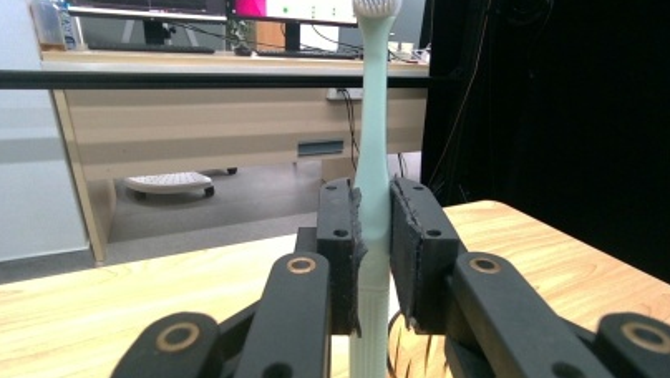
How far into the scene is the pale green toothbrush at column 370, row 156, counting from the camera?
a. 0.4 ft
b. 0.3 ft
b.
For this photo, is the spot at pixel column 455, row 98 or the spot at pixel column 378, row 166 closer to the camera?
a. the spot at pixel column 378, row 166
b. the spot at pixel column 455, row 98
a.
Is it more than 3 ft from the camera to the spot at pixel column 501, row 105?
a. No
b. Yes
b.
Along the camera's optical axis, how much farther is the spot at pixel column 196, row 12 than the spot at pixel column 611, row 244?
a. 10.2 ft
b. 1.3 ft
c. 5.2 ft
d. 2.6 ft
b.
How far from the camera would you say the spot at pixel column 329, row 128 is?
a. 5.1 ft
b. 3.2 ft
c. 1.2 ft
d. 2.0 ft
a.
depth from camera for the spot at pixel column 223, row 153
a. 4.6 ft
b. 9.9 ft
c. 21.0 ft
d. 2.2 ft
a.
How much is the distance from the pale green toothbrush at column 370, row 156 to the spot at pixel column 455, row 98?
a. 2.2 ft
b. 4.6 ft
b.
